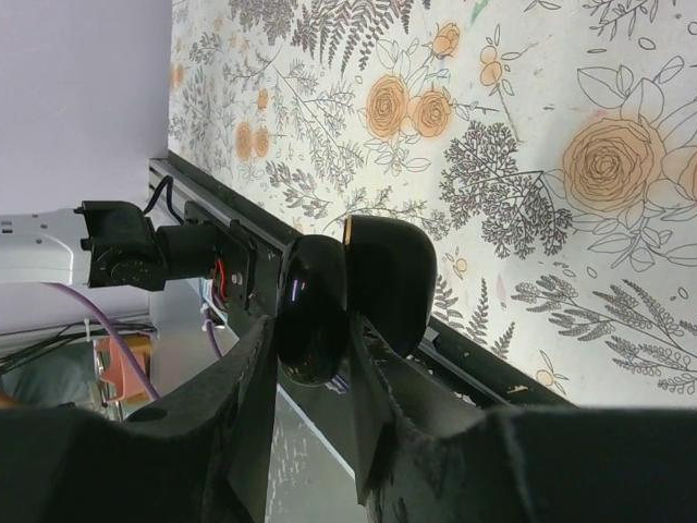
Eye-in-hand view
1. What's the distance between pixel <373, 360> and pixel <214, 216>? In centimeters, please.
48.5 cm
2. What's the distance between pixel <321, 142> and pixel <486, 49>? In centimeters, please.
15.3 cm
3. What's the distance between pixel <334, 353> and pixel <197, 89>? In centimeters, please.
52.3 cm
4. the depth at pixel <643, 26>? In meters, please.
0.193 m
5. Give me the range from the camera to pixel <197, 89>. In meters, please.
0.566 m
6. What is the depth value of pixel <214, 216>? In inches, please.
21.7 in
